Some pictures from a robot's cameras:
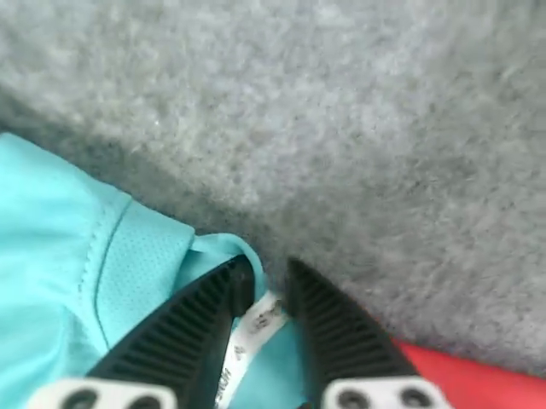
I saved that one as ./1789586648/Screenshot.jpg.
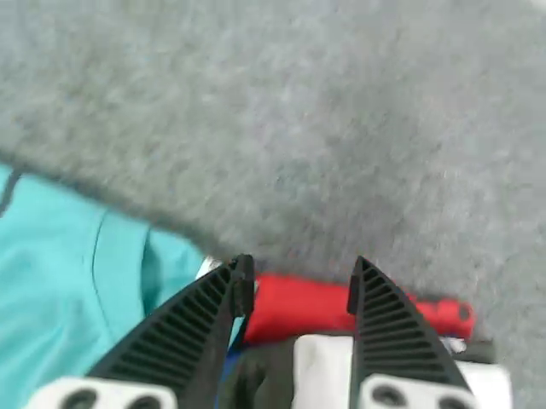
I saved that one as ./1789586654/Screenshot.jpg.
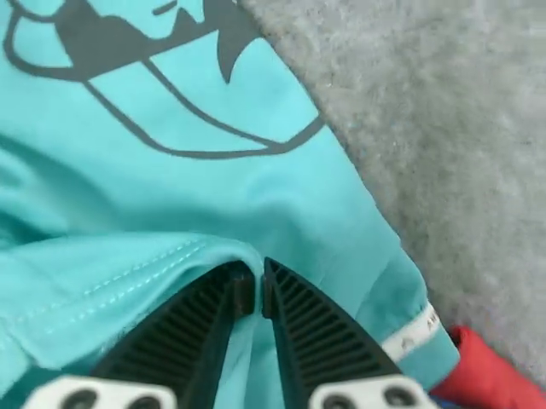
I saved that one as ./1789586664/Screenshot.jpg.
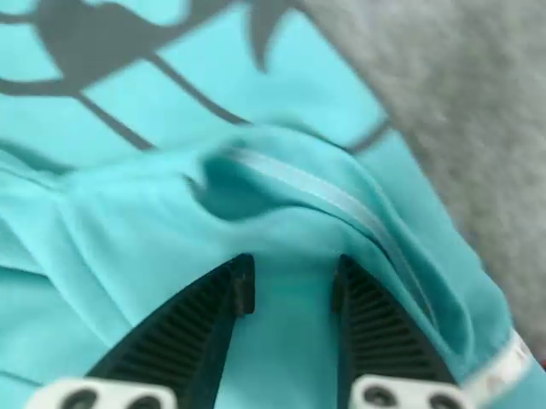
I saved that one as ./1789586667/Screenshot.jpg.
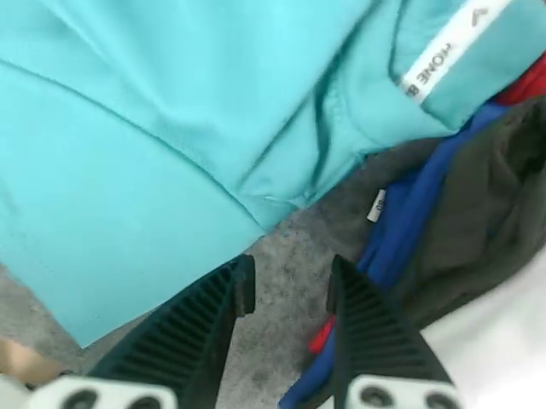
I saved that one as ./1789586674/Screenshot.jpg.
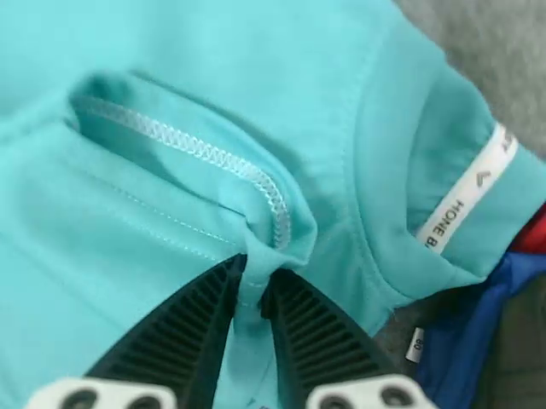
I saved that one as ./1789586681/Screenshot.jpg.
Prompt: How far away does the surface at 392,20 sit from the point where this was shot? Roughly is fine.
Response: It's 12 centimeters away.

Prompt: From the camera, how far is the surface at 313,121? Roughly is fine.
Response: Depth: 13 centimeters.

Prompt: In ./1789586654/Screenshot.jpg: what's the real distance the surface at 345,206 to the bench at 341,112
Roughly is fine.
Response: Close to 6 centimeters.

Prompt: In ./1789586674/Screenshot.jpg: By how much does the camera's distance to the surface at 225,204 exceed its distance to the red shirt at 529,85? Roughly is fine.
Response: Just about 3 centimeters.

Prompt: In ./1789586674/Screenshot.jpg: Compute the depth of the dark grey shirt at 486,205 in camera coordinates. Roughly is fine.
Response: Approximately 11 centimeters.

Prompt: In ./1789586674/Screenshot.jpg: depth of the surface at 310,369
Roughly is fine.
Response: 18 centimeters or so.

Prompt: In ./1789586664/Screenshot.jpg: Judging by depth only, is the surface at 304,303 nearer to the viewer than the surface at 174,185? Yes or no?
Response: Yes

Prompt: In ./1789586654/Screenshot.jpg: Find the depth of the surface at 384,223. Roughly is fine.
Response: The depth is 25 centimeters.

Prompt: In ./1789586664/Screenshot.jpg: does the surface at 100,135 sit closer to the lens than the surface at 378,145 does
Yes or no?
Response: Yes

